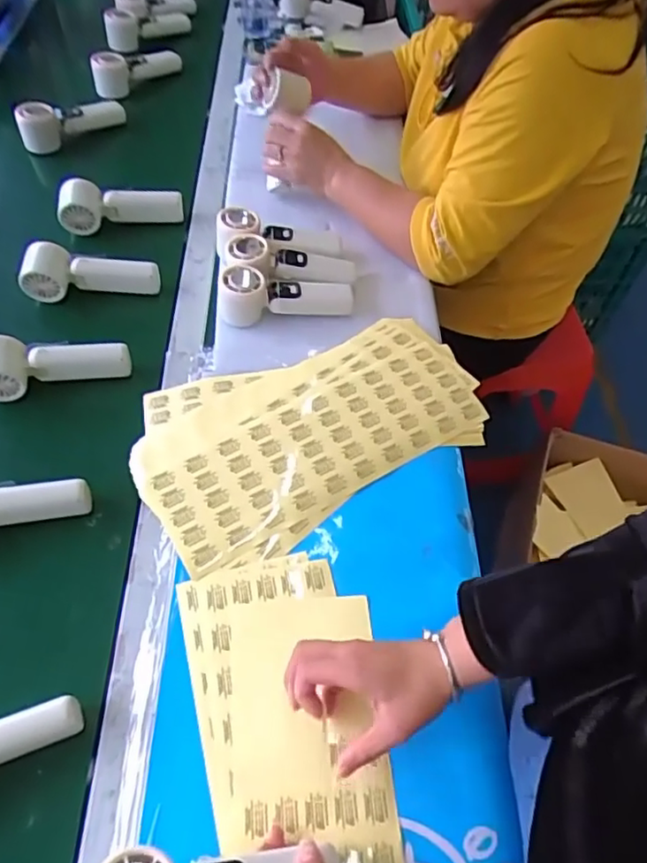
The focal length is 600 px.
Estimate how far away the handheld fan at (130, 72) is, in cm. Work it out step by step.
Edges: (91, 70), (182, 69)
Actual size ≈ 15.7 cm
Apparent size = √((182 - 91)² + (70 - 69)²) = 91 px
Distance from the camera = focal length · actual size / apparent size = 600 · 15.7 / 91 = 103.5 cm
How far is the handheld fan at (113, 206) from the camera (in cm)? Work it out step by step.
Edges: (57, 204), (183, 221)
Actual size ≈ 17.4 cm
Apparent size = √((183 - 57)² + (221 - 204)²) = 127 px
Distance from the camera = focal length · actual size / apparent size = 600 · 17.4 / 127 = 82.2 cm
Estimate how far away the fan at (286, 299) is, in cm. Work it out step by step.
Edges: (217, 296), (353, 296)
Actual size ≈ 16.6 cm
Apparent size = 353 - 217 = 136 px
Distance from the camera = focal length · actual size / apparent size = 600 · 16.6 / 136 = 73.2 cm
